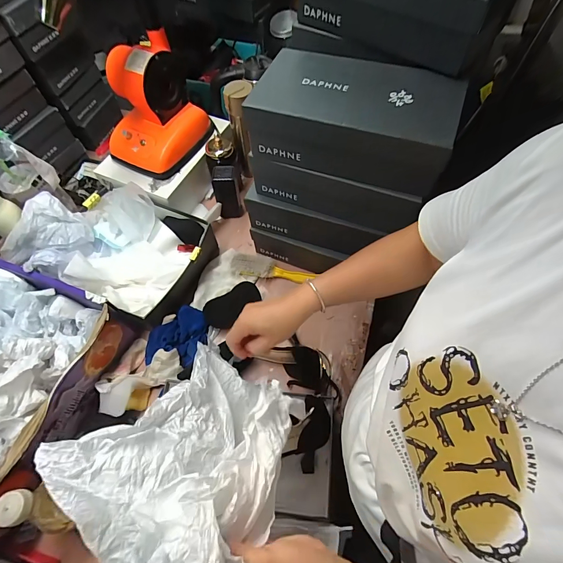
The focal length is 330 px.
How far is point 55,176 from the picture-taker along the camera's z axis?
2.468 feet

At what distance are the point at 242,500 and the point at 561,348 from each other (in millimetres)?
292

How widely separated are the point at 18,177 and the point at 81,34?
1.312ft

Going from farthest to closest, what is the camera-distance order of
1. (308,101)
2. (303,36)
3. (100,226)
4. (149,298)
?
(100,226)
(149,298)
(303,36)
(308,101)

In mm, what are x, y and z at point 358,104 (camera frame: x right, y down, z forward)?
(110, -252, 475)

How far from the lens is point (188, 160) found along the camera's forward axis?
803 millimetres

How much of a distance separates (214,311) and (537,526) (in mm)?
597

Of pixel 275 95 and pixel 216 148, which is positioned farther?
pixel 216 148

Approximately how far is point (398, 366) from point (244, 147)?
0.721 m

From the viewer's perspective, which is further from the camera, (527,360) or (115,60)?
(115,60)

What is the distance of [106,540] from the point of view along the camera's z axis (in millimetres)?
278

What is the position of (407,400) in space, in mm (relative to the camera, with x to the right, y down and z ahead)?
(115, 109, 305)

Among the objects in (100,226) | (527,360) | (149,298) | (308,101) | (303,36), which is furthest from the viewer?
(100,226)

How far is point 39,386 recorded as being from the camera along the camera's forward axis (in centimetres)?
59.1

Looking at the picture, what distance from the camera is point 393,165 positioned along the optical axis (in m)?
0.474

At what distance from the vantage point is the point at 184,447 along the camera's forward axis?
0.364 metres

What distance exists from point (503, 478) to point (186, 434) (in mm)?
297

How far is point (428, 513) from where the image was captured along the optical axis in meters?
0.275

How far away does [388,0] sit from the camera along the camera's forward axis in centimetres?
46.1

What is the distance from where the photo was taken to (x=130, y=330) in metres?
0.710

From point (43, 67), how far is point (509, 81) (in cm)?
99.5

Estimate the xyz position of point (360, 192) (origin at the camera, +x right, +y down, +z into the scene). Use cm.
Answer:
(12.8, -14.4, 53.5)
